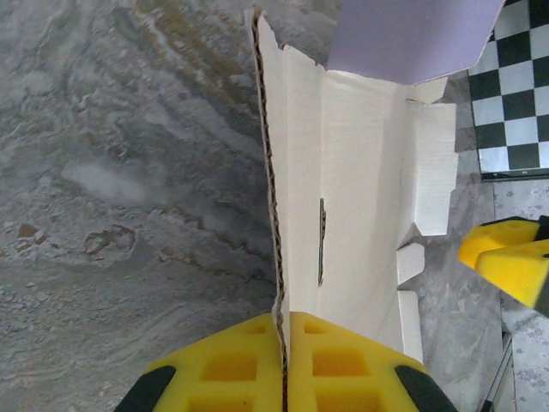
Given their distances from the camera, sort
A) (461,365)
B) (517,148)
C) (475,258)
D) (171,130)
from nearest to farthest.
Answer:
1. (171,130)
2. (475,258)
3. (461,365)
4. (517,148)

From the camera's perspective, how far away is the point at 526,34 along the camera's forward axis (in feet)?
1.516

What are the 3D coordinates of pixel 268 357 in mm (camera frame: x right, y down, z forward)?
(-2, 30, 68)

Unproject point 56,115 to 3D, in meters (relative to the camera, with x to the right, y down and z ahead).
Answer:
(-0.086, -0.035, 0.129)

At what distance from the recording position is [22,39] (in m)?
0.121

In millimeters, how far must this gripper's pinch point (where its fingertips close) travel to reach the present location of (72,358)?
94

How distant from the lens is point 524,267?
0.210 metres

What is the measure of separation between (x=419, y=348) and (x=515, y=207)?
49.3cm

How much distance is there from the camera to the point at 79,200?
0.440ft

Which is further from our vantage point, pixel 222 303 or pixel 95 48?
pixel 222 303

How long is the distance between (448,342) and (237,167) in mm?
406

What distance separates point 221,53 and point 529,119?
0.511 metres

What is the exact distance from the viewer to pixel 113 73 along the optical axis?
14.4cm

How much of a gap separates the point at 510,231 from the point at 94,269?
28.0 centimetres

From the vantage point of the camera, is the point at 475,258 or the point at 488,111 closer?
the point at 475,258

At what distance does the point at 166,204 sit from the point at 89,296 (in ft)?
0.167

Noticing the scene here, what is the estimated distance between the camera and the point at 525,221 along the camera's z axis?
0.861 feet

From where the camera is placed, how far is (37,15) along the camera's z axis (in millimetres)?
125

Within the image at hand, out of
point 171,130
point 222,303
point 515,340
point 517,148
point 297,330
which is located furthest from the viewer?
point 515,340

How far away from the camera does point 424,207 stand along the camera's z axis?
35.3 centimetres

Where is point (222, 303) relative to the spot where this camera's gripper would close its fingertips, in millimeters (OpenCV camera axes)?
(-32, 18, 91)

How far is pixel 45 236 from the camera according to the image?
4.95 inches

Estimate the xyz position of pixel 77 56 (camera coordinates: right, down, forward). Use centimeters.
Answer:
(-8.1, -6.0, 13.4)

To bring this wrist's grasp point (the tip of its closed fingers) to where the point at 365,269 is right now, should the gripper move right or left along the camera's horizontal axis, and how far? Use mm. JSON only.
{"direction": "right", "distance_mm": 69}

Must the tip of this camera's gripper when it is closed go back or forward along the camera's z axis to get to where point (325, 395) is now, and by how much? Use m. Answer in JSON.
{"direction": "back", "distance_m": 0.036}

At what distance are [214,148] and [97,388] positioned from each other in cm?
12.1

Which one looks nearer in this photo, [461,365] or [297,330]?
[297,330]
